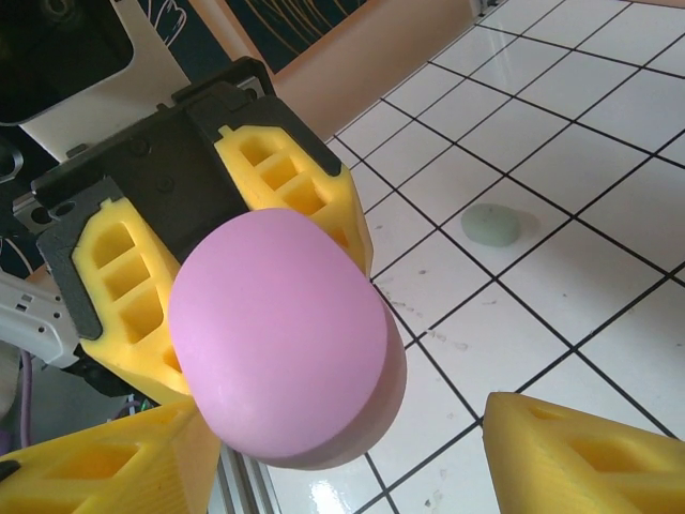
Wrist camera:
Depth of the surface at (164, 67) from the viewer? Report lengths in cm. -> 14.2 cm
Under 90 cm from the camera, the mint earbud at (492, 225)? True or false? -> True
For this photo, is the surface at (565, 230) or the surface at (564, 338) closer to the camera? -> The surface at (564, 338)
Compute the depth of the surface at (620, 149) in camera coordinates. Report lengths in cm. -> 43.9 cm
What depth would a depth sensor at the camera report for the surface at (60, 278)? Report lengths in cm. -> 10.7 cm
